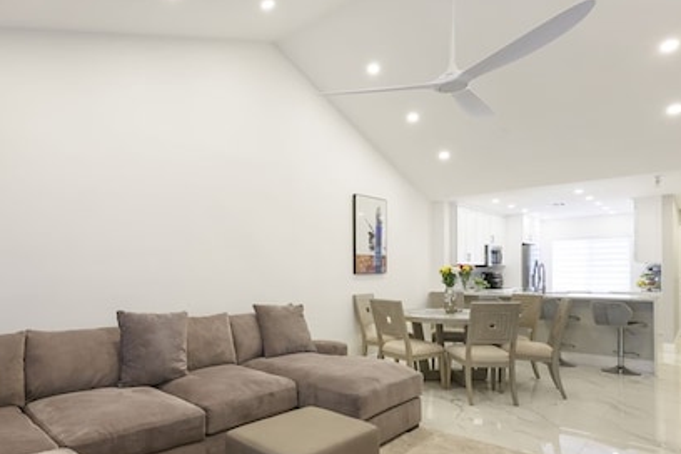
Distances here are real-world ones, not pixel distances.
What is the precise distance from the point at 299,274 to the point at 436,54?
2.55m

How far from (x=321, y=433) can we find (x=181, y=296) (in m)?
2.11

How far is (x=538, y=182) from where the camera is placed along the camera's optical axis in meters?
6.36

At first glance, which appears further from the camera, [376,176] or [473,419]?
[376,176]

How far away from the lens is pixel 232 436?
2.10m

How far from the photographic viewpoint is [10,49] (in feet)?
9.73

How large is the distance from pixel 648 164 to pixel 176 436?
5.71m

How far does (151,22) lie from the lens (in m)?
3.50

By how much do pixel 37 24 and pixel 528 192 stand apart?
6347mm

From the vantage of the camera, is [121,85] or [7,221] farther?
[121,85]

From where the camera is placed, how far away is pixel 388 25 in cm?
447

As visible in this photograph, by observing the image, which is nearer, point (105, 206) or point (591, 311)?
point (105, 206)

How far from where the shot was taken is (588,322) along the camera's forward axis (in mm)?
6380

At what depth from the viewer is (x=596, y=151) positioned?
557 cm

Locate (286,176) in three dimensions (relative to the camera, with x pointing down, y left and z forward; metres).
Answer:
(-0.54, 0.62, 4.86)

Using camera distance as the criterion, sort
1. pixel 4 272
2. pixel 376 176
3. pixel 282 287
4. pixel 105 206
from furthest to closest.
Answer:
pixel 376 176
pixel 282 287
pixel 105 206
pixel 4 272

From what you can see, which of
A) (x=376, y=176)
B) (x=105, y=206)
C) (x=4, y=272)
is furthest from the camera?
(x=376, y=176)

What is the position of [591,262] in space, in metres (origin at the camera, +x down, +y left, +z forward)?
(0.80, -4.98, 10.14)

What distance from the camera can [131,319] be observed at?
2990 millimetres

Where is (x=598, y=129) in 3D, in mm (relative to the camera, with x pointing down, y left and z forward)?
(-963, -2559, 5232)

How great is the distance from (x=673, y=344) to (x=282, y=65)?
705cm

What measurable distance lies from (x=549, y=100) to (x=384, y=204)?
216 cm

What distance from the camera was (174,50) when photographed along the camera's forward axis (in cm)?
394
